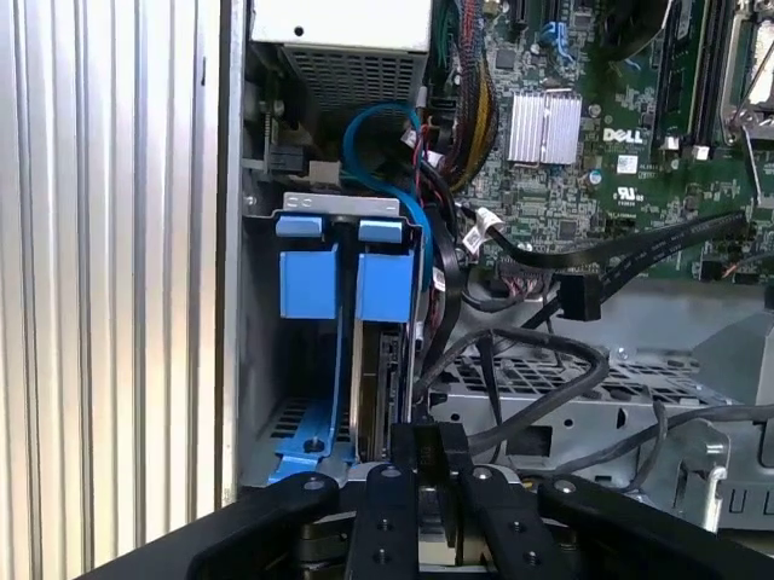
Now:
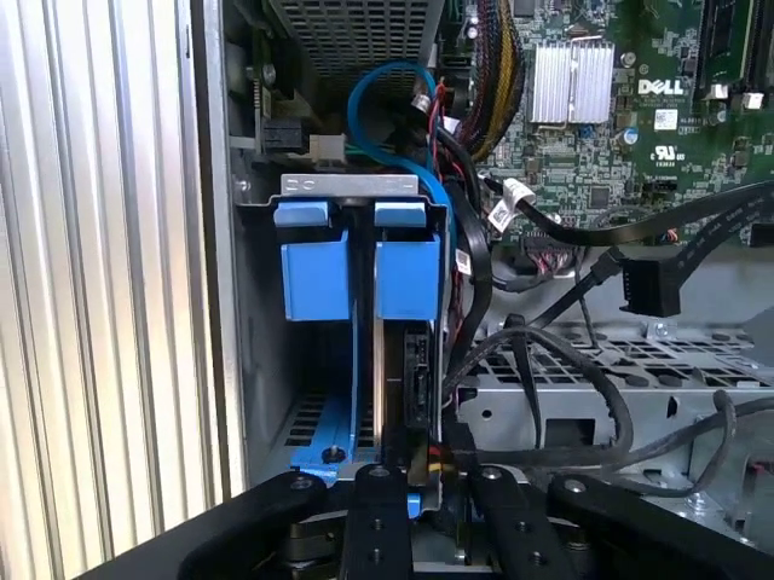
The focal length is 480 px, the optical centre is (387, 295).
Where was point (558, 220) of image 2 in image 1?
[529, 248]
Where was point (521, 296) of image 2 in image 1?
[494, 316]
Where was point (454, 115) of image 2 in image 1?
[438, 150]
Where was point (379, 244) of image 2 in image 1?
[361, 255]
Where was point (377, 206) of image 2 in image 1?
[362, 222]
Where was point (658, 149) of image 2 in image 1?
[620, 189]
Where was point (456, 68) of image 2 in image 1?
[443, 109]
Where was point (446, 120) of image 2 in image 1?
[431, 154]
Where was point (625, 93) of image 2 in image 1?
[592, 139]
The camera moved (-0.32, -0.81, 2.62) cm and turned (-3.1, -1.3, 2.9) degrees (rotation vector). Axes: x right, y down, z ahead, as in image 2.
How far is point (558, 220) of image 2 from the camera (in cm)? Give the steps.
Match in image 1: (529, 248)
Lens distortion: small
With the camera's turn undone = (529, 248) rotated by (3.1, 1.3, -2.9) degrees = (539, 214)
Parallax in x = 539 - 558 = -19 px
Pixels from centre = 539 - 387 = 152 px
Depth = (focal length × move right - pixels from centre × move ahead) / parallax = (480 × (-0.32) - 152 × 2.62) / (-19) = (-153.6 - 398.24) / (-19) = -551.84 / (-19) = 29.0 cm
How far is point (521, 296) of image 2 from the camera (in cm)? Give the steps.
Match in image 1: (494, 316)
Lens distortion: small
With the camera's turn undone = (494, 316) rotated by (3.1, 1.3, -2.9) degrees = (506, 284)
Parallax in x = 506 - 521 = -15 px
Pixels from centre = 506 - 387 = 119 px
Depth = (focal length × move right - pixels from centre × move ahead) / parallax = (480 × (-0.32) - 119 × 2.62) / (-15) = (-153.6 - 311.78) / (-15) = -465.38 / (-15) = 31.0 cm
